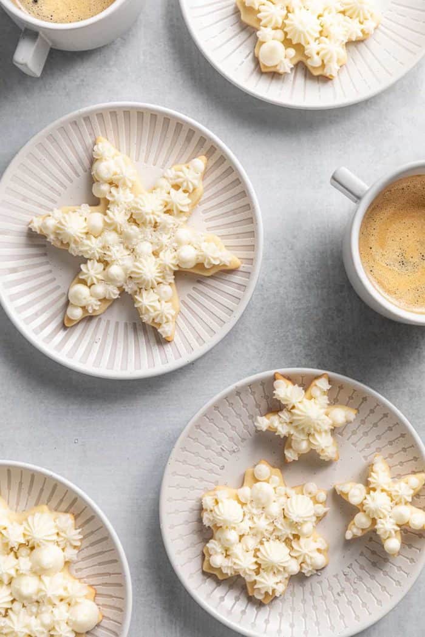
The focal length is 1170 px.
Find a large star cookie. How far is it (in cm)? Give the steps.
Position in the image: (134, 240)
Edges: (69, 326), (175, 165)
Size in the image = √((175 - 69)² + (326 - 165)²) = 193 px
Physical size ≈ 11.3 cm
Distance from the camera = focal length × physical size / size in the image = 1170 × 11.3 / 193 = 68.5 cm
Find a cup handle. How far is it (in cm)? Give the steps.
Position in the image: (31, 53)
Edges: (30, 75), (33, 31)
Size in the image = √((33 - 30)² + (75 - 31)²) = 44 px
Physical size ≈ 2.5 cm
Distance from the camera = focal length × physical size / size in the image = 1170 × 2.5 / 44 = 66.5 cm
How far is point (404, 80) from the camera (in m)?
0.725
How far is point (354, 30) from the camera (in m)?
0.698
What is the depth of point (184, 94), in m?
0.722
